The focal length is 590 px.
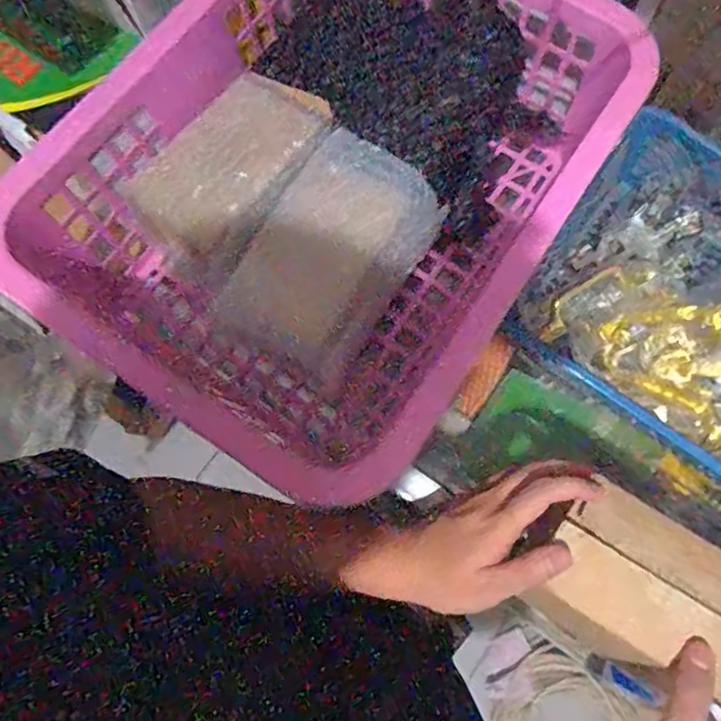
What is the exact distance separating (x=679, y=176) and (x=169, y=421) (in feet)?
1.526

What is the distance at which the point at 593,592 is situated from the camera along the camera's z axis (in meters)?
0.360

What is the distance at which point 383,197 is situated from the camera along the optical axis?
1.408ft

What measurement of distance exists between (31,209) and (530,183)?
391 millimetres

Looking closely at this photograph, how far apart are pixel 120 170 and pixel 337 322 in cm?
19.6

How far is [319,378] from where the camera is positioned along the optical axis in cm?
50.9

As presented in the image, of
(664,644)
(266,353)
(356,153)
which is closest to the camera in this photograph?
(664,644)

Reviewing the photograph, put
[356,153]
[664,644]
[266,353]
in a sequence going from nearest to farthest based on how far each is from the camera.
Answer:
[664,644] < [356,153] < [266,353]

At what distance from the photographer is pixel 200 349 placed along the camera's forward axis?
46.6cm

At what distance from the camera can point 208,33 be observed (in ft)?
1.471

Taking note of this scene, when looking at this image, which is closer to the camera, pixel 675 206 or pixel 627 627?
pixel 627 627

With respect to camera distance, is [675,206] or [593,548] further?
[675,206]

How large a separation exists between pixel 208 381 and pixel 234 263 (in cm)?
10.0

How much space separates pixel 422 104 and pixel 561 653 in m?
1.199

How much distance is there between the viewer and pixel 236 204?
17.81 inches

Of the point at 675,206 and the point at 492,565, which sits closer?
the point at 492,565

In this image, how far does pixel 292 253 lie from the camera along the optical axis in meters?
0.438

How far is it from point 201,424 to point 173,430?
2.2 centimetres

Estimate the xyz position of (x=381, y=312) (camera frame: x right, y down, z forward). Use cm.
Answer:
(1.8, -4.1, 49.5)

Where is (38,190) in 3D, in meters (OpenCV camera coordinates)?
(-0.222, -0.118, 0.424)

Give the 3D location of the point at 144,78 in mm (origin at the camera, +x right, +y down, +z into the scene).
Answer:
(-147, -194, 413)

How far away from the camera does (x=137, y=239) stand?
19.09 inches

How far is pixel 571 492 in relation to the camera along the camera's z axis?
362mm
